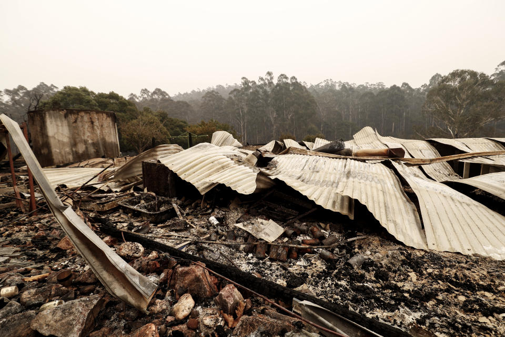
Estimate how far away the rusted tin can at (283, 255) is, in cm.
241.4
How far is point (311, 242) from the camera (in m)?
2.664
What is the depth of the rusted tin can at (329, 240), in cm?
266.0
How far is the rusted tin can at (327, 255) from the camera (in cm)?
238.9
